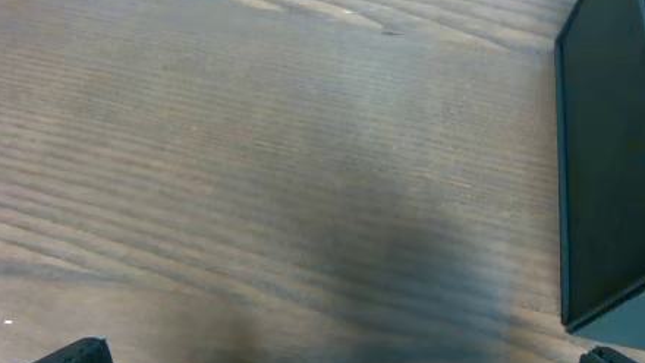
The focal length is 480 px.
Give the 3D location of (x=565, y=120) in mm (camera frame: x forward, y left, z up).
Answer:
(240, -126, 32)

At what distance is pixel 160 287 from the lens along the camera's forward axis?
0.643 feet

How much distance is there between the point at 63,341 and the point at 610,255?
0.672ft

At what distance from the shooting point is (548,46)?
0.280 meters

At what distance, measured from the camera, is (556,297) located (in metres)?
0.194

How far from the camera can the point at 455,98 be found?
0.255 m

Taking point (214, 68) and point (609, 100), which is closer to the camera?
point (609, 100)

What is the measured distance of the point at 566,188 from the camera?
0.219m

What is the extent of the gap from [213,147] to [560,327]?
17.5 cm

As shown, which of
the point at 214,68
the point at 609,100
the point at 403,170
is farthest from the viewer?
the point at 214,68

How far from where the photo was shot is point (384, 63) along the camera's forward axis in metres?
0.269

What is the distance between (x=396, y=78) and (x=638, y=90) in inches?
4.85

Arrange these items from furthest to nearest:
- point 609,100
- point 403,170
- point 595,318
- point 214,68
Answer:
point 214,68 > point 403,170 > point 609,100 > point 595,318

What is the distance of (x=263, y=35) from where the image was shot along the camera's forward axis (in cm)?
28.0

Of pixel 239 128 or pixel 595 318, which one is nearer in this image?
pixel 595 318

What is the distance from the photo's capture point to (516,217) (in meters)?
0.215

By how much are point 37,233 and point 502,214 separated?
20.5 centimetres

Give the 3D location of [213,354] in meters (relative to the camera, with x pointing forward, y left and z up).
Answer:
(0.181, 0.041, -0.066)

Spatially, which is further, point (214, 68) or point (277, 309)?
point (214, 68)

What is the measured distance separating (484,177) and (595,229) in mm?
60

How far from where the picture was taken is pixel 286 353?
181 mm

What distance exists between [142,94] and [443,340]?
19.0 cm

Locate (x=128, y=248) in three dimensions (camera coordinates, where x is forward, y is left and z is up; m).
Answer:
(0.205, 0.082, -0.028)
